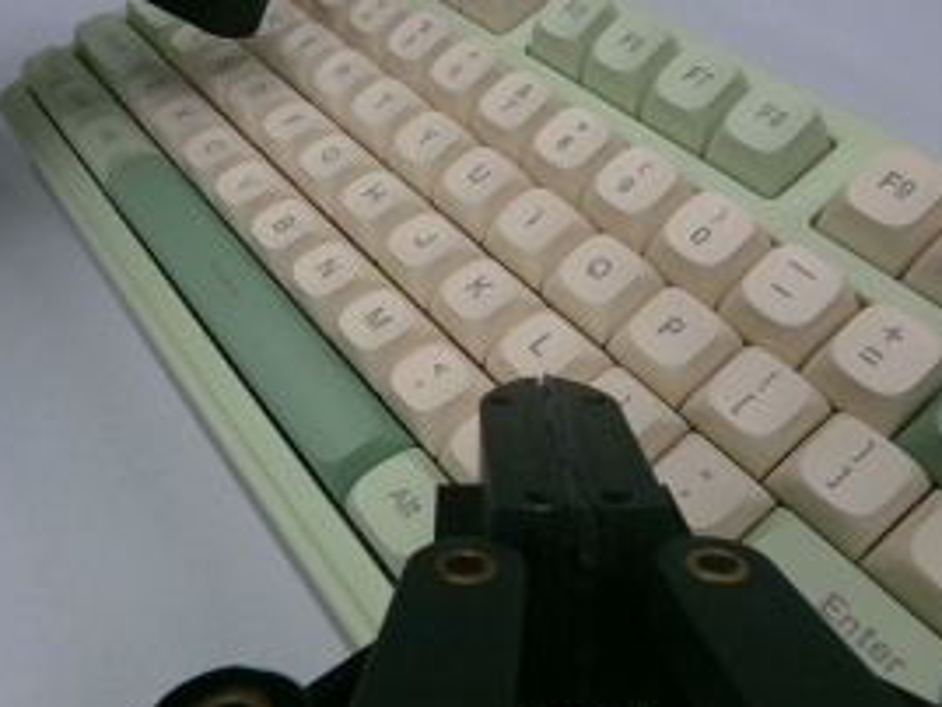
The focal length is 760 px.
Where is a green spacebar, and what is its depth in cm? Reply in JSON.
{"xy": [330, 414], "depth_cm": 14.4}
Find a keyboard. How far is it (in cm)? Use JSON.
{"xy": [463, 190], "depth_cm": 16.4}
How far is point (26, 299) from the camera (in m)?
0.217
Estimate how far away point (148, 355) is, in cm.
19.7
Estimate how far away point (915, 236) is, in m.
0.132
